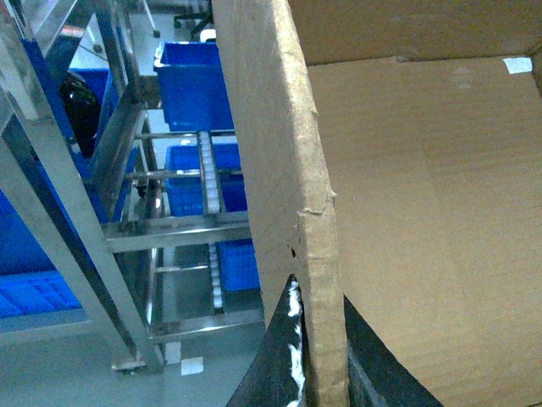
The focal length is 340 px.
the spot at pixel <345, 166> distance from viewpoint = 27.8 cm
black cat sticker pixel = black cat sticker not visible
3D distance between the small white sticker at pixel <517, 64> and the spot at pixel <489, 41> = 5.0 cm
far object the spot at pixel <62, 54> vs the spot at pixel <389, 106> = the spot at pixel <62, 54>
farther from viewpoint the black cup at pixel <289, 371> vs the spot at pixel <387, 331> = no black cup in this image
